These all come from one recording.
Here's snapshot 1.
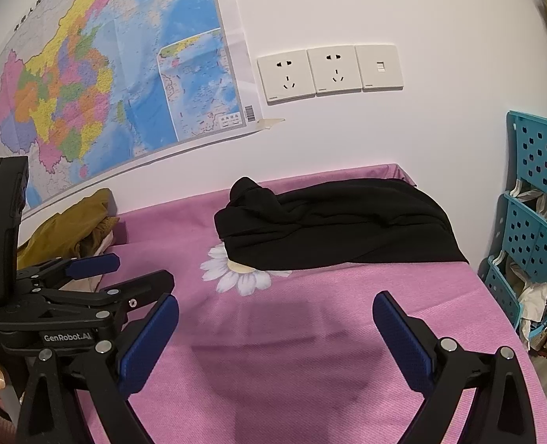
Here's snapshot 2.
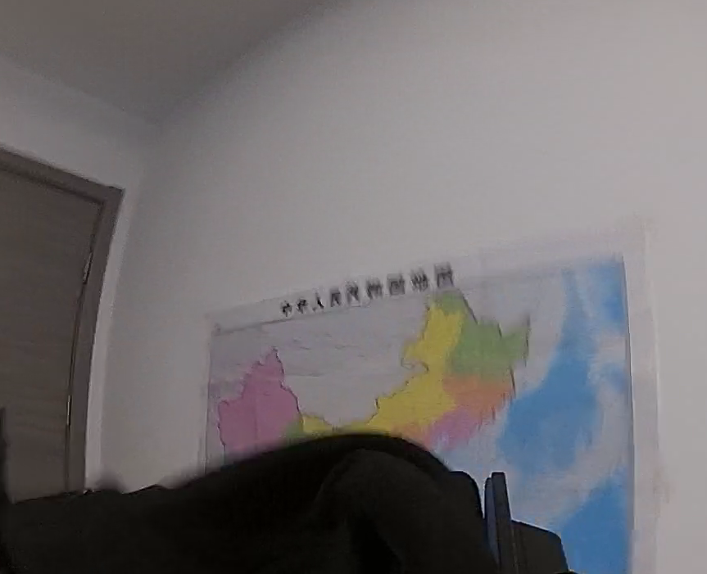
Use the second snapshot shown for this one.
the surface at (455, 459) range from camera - 64.2 centimeters.
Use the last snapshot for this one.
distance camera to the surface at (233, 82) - 152.5 centimeters.
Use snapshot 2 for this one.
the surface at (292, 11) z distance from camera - 140.1 centimeters.
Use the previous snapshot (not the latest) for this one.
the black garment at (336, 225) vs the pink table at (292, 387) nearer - The pink table.
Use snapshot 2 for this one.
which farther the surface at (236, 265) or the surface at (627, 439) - The surface at (236, 265).
